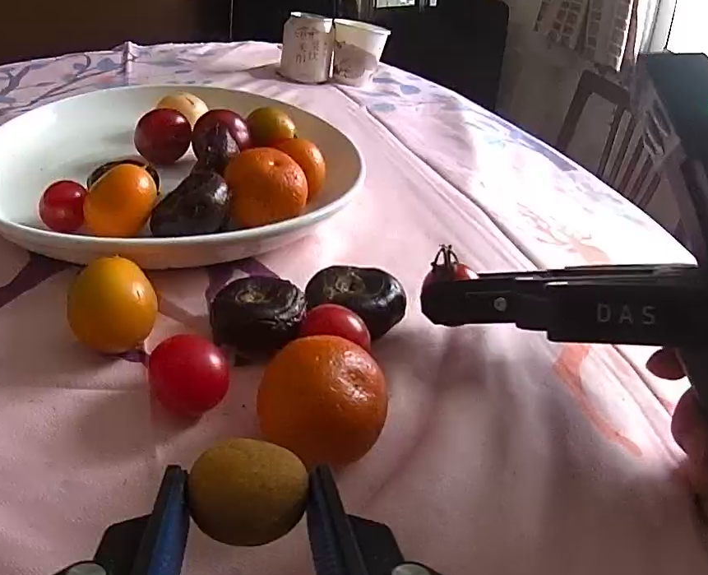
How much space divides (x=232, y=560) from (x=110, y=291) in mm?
109

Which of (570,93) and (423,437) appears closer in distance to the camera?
(423,437)

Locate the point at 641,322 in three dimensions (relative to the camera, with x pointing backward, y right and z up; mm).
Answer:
(-142, 92, -7)

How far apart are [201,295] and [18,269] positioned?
0.329 feet

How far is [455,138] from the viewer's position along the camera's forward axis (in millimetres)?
516

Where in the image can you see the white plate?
(6, 203)

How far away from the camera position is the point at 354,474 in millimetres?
170

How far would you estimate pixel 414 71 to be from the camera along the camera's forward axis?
1.489m

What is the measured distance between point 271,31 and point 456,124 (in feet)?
2.924

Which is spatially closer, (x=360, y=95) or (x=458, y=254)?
(x=458, y=254)

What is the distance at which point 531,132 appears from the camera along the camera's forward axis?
1.659m

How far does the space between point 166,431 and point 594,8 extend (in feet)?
5.540

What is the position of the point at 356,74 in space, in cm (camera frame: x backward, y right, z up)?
(-63.1, 1.4, 28.2)

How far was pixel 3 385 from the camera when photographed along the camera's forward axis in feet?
0.531

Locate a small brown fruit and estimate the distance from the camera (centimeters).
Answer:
(247, 490), 9.8 centimeters

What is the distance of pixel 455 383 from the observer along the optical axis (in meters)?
0.220

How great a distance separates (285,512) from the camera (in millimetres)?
99

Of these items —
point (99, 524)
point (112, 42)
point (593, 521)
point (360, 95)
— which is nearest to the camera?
point (99, 524)

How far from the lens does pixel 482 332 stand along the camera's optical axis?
255mm
